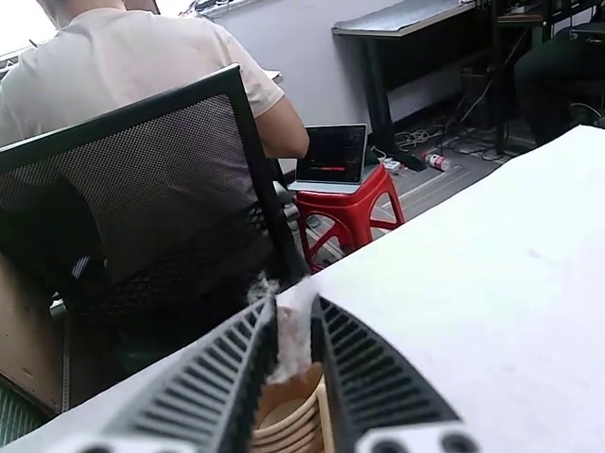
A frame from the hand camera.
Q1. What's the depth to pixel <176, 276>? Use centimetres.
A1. around 76.9 centimetres

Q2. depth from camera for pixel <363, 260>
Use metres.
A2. around 0.482 metres

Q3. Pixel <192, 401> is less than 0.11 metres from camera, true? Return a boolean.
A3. true

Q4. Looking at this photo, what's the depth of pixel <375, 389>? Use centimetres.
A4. around 8.9 centimetres

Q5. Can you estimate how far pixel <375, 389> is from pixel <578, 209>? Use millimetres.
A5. around 477 millimetres

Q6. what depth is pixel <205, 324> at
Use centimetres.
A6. around 81.5 centimetres

